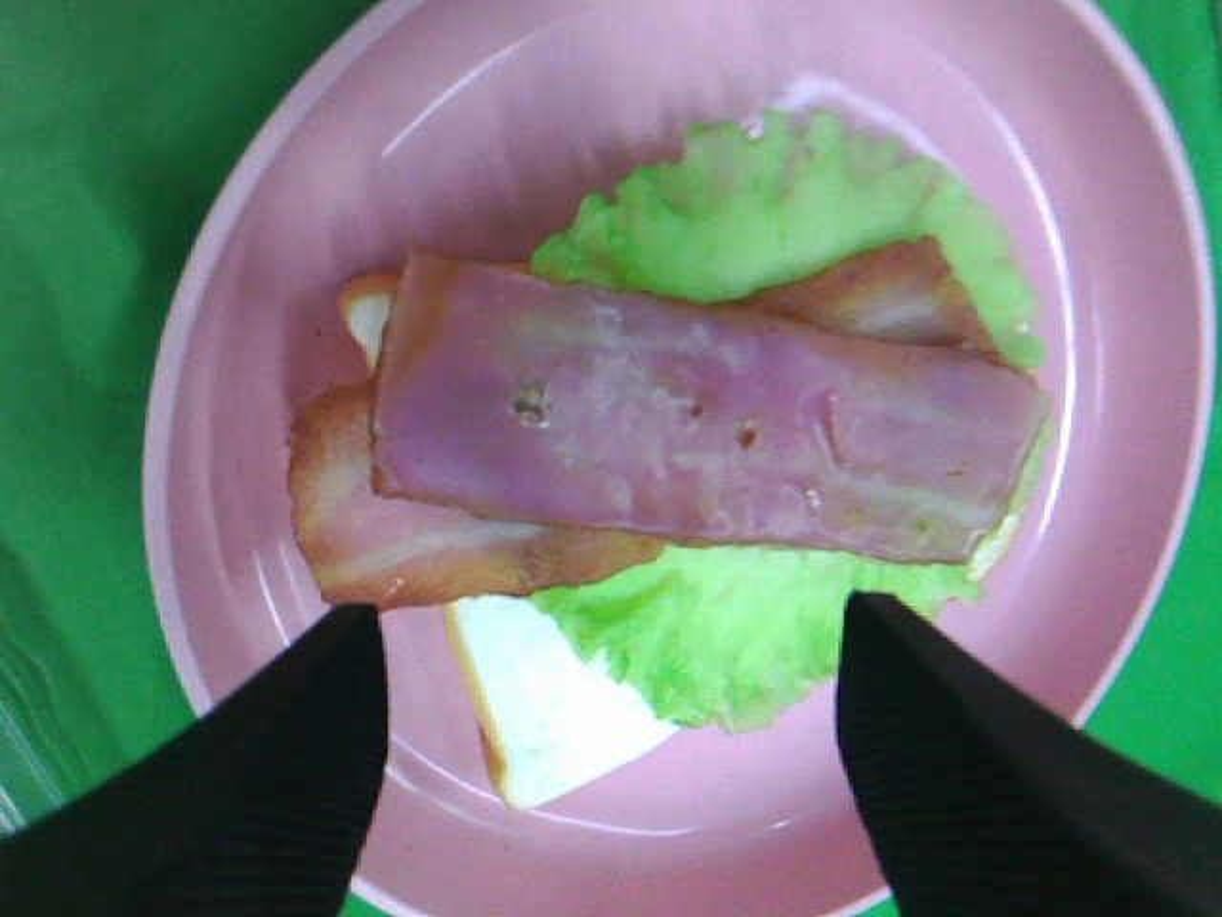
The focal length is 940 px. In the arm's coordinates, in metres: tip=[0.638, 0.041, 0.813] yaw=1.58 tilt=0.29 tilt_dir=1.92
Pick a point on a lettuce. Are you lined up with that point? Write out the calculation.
Lettuce: at (722, 635)
Going straight down, the gripper lands at: (526, 526)
Error right in the image ≈ 0.042 m
Error up in the image ≈ -0.029 m
Image right, in the arm's axes = (cos(yaw), sin(yaw)) = (cos(1.58), sin(1.58)) = (-0.009, 1.000)
Image up, in the arm's axes = (-sin(yaw), cos(yaw)) = (-1.000, -0.009)
Move = error right * image right + error up * image up = 0.042 * (-0.009, 1.000) + (-0.029) * (-1.000, -0.009) = (0.029, 0.042) m
Target = tip + move = (0.638, 0.041) + (0.029, 0.042) = (0.667, 0.083) m
Distance to move = sqrt(0.029^2 + 0.042^2) = 0.051 m
Lined up (within 0.02 m)? 0.051 >= 0.02, so no
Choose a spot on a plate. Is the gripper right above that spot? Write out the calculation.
Plate: at (455, 125)
Going straight down, the gripper lands at: (526, 526)
Error right in the image ≈ -0.007 m
Error up in the image ≈ 0.067 m
Image right, in the arm's axes = (cos(yaw), sin(yaw)) = (cos(1.58), sin(1.58)) = (-0.009, 1.000)
Image up, in the arm's axes = (-sin(yaw), cos(yaw)) = (-1.000, -0.009)
Move = error right * image right + error up * image up = -0.007 * (-0.009, 1.000) + 0.067 * (-1.000, -0.009) = (-0.067, -0.008) m
Target = tip + move = (0.638, 0.041) + (-0.067, -0.008) = (0.571, 0.033) m
Distance to move = sqrt((-0.067)^2 + (-0.008)^2) = 0.067 m
Lined up (within 0.02 m)? 0.067 >= 0.02, so no
